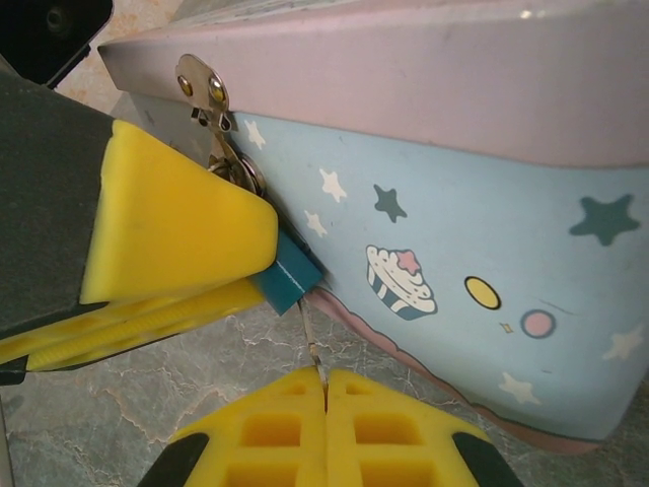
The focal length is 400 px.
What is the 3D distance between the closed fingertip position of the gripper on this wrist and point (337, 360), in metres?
0.091

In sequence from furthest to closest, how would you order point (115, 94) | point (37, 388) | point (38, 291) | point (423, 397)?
point (115, 94), point (37, 388), point (423, 397), point (38, 291)

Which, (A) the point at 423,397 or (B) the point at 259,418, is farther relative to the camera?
(A) the point at 423,397

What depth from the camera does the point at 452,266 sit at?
62 mm

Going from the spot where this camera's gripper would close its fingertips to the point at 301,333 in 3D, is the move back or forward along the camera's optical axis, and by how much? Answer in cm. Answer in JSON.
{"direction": "forward", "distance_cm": 10.7}

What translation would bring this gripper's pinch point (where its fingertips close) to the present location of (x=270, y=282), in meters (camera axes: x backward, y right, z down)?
(0.000, -0.014, -0.025)

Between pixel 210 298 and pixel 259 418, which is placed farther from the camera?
pixel 210 298

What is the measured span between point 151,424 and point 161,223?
21.6 centimetres

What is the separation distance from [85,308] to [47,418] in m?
0.343

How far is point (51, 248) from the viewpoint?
66mm

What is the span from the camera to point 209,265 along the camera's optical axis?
7.9 cm

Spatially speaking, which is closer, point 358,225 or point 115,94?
point 358,225

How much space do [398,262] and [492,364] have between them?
23 millimetres

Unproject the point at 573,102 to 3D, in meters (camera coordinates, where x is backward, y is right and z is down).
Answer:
(-0.039, 0.024, -0.013)

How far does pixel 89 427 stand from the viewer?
27.7cm

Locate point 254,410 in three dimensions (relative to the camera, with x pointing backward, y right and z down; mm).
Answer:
(-72, -14, 31)

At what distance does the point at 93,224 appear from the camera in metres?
0.068

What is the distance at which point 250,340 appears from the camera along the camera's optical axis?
219 mm

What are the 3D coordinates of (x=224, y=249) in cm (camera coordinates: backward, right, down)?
(-8.1, -2.1, 0.2)

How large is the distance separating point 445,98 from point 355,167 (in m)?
0.022

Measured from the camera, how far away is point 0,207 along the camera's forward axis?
0.066m

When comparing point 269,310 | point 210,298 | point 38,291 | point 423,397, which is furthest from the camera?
point 269,310

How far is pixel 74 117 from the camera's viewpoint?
7.3cm

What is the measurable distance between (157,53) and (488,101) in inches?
3.53

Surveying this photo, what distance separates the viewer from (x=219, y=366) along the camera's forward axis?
0.739ft

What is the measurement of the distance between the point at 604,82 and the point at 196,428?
73mm

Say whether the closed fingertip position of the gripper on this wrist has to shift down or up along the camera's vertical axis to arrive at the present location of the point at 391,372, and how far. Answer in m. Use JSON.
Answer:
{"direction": "down", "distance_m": 0.020}
